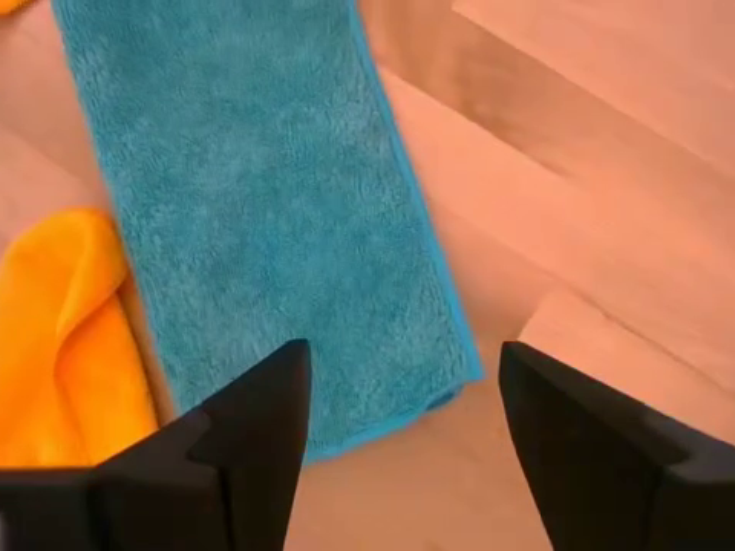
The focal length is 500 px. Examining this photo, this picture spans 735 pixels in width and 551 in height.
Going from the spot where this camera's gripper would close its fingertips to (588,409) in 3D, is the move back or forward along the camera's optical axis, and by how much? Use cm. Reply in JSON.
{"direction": "back", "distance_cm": 3.6}

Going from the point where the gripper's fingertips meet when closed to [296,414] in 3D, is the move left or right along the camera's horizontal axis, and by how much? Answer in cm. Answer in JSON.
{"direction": "left", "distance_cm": 2.3}

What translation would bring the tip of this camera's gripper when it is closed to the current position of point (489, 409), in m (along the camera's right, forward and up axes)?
(0.049, 0.136, -0.047)

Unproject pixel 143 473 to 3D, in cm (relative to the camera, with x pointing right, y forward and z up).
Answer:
(-2.3, 5.1, -2.1)

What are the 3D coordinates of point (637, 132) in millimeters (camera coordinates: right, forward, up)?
(140, 257, 74)

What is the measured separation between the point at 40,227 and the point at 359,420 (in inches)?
7.45

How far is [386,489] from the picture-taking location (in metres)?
0.243

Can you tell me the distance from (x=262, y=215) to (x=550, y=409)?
0.203m

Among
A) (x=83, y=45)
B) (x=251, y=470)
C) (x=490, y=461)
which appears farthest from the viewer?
(x=83, y=45)

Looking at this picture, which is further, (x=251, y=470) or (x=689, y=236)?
(x=689, y=236)

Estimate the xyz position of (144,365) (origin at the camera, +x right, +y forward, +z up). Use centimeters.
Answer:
(-11.6, 25.8, -4.6)

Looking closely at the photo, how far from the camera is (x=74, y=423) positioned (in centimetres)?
25.0

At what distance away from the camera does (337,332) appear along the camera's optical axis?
0.252 meters

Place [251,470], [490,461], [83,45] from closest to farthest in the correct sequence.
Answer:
[251,470] → [490,461] → [83,45]

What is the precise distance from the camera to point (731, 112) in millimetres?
256

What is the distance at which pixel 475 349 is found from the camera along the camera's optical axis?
248 mm

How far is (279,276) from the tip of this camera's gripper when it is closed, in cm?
15.8

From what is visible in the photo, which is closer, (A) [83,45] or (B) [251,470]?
(B) [251,470]

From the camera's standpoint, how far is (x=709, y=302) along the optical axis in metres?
0.246

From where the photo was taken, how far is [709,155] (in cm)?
25.4

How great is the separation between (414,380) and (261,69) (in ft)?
0.602

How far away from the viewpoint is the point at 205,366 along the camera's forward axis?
0.829ft

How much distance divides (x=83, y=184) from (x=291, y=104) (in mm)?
120

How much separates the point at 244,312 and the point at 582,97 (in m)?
0.209

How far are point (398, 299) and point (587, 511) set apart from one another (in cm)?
18.0

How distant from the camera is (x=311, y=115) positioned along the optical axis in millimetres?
265
